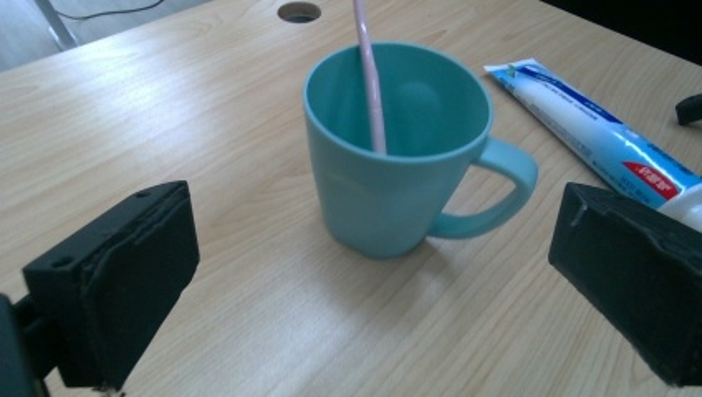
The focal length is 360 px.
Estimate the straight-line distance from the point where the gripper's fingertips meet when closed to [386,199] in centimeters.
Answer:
5.3

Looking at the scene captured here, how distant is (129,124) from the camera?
287mm

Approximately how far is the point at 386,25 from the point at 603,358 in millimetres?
356

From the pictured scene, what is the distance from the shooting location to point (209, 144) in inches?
10.97

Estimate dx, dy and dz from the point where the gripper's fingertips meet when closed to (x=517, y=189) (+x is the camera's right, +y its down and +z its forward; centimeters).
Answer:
(6.5, -0.6, 4.9)

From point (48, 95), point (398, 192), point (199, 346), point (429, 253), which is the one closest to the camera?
point (398, 192)

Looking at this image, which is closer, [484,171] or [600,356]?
[600,356]

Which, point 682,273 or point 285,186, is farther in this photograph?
point 285,186

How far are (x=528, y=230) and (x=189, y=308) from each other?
221 mm

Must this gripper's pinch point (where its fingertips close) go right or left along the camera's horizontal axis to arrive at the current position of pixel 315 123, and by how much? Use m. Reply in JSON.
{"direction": "left", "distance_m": 0.025}

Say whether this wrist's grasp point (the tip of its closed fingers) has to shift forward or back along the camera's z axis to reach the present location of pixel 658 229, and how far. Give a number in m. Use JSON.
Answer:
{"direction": "back", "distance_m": 0.049}

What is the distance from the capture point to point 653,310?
6.1cm

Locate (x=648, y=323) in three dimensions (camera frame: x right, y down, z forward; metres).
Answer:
(0.052, 0.022, 0.062)

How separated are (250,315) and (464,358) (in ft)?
0.395

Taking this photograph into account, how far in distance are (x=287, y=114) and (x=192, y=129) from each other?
76mm

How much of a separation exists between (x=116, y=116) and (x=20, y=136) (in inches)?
2.66

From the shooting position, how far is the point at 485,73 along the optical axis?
34.9 centimetres

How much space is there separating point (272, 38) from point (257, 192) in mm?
198

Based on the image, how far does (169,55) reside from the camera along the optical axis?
0.343m

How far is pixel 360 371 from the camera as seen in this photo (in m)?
0.188

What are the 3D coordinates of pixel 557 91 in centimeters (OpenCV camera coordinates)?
(17.1, -8.9, 29.6)

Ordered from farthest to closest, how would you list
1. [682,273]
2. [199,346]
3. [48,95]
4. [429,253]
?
[48,95]
[429,253]
[199,346]
[682,273]

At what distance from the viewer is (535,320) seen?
0.209 meters

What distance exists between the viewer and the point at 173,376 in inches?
7.17

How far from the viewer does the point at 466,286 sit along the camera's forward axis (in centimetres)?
21.8

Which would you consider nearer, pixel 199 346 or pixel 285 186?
pixel 199 346

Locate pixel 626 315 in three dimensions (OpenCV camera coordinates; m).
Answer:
(0.051, 0.022, 0.066)
